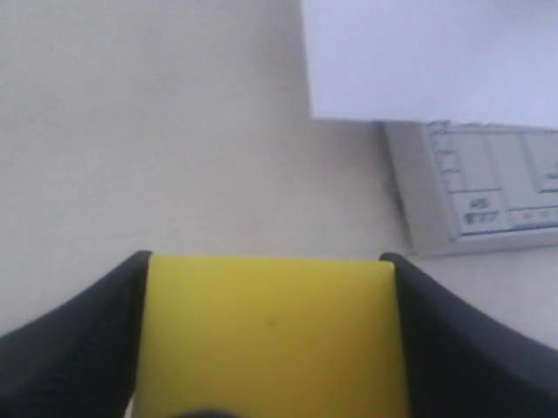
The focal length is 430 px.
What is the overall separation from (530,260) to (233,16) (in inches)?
8.34

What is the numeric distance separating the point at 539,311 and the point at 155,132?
21.0cm

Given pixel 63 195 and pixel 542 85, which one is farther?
pixel 542 85

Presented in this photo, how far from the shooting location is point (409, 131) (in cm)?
22.4

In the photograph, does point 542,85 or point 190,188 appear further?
point 542,85

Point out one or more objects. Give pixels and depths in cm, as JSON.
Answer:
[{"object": "bright yellow plastic cube", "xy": [271, 340], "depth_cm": 9.3}]

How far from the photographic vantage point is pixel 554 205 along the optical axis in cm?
20.9

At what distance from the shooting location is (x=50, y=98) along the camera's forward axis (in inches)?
7.92

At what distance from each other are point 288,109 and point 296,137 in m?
0.017

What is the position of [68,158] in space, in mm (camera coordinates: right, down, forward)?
(-93, -14, 192)

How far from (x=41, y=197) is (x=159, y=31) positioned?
0.108 metres

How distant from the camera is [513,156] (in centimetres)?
21.6

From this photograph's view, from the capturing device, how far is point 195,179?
0.202 metres

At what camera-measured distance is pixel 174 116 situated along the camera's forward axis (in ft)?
0.699

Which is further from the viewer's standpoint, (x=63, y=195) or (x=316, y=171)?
(x=316, y=171)

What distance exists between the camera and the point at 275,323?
94 mm

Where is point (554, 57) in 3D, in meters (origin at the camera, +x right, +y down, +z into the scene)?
(0.151, -0.072, 0.236)

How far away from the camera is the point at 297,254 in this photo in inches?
7.87
